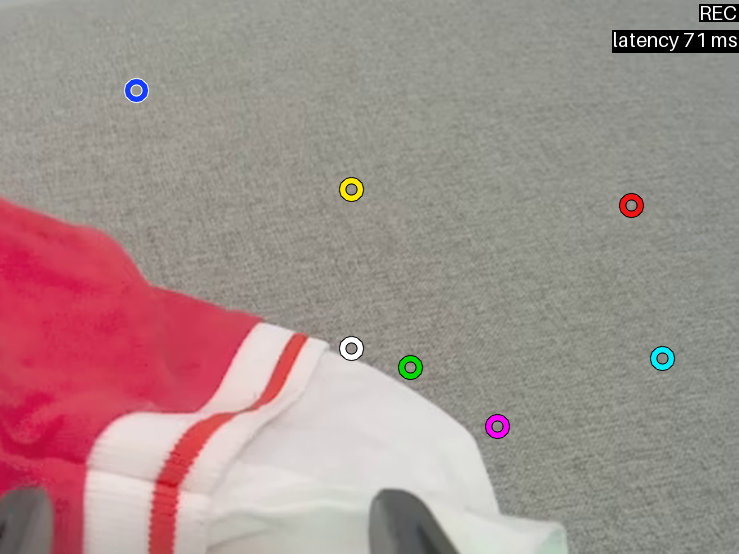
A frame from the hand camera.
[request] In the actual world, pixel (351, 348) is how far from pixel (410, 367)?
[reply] 1.6 centimeters
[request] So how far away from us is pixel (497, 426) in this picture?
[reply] 21.0 centimeters
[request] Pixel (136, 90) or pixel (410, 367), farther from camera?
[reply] pixel (136, 90)
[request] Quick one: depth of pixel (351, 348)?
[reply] 22.2 centimeters
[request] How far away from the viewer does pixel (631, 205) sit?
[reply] 28.1 centimeters
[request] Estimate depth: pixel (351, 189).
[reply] 26.8 centimeters
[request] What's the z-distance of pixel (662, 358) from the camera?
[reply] 23.5 centimeters
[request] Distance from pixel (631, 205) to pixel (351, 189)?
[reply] 8.8 centimeters
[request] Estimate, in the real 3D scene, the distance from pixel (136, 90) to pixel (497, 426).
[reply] 18.2 centimeters
